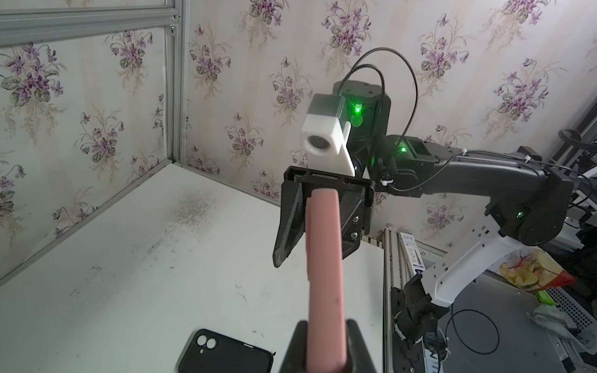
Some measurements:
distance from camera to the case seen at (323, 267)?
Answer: 8.6 centimeters or so.
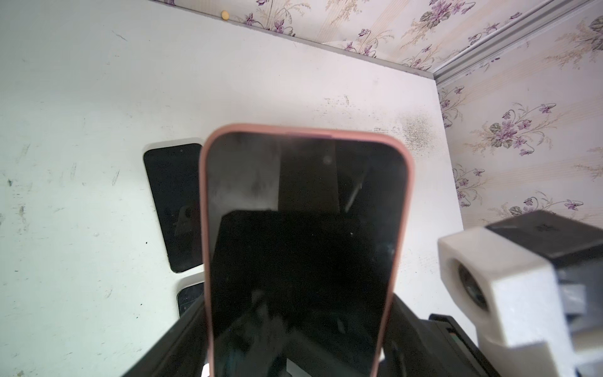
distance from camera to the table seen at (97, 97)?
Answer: 25.0 centimeters or so.
